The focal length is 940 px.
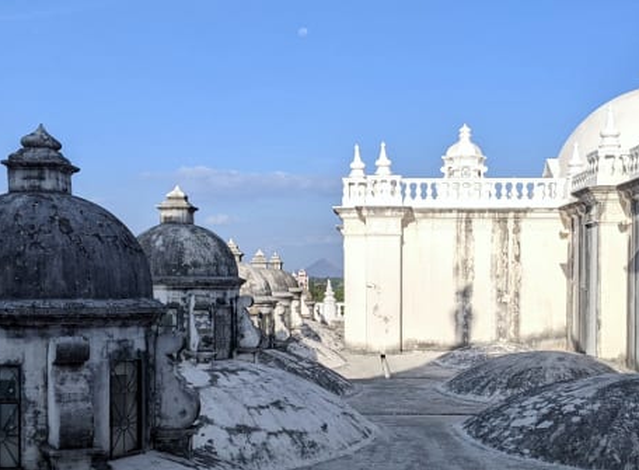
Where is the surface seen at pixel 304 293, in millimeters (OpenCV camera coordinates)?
(-910, 3717, 58861)

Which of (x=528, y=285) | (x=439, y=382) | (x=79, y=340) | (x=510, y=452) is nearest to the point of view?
(x=79, y=340)

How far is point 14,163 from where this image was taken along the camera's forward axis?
9454 mm

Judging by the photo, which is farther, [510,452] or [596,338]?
[596,338]

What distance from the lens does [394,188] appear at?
37676mm

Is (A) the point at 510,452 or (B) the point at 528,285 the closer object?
(A) the point at 510,452

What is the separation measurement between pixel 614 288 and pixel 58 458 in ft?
83.2

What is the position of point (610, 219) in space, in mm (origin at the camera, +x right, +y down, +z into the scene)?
(9526, -509, 30341)

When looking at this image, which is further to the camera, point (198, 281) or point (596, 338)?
point (596, 338)

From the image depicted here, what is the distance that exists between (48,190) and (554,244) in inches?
1217

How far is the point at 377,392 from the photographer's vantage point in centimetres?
2752

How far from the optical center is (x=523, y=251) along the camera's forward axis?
124 ft

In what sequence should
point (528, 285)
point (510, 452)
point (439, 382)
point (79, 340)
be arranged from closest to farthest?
point (79, 340) < point (510, 452) < point (439, 382) < point (528, 285)

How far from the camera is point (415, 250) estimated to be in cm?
3807

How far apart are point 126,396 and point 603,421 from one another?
10166 mm

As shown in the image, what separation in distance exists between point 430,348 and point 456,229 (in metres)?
4.96

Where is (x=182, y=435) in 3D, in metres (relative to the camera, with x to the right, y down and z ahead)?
(-1.43, 2.10, 9.75)

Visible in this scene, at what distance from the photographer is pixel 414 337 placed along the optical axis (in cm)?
3795

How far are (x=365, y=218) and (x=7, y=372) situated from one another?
29.3 meters

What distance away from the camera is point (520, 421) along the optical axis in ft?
58.6

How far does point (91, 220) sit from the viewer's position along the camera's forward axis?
30.7ft

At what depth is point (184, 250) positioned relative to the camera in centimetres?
1896

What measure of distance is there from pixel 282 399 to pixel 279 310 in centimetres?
1889
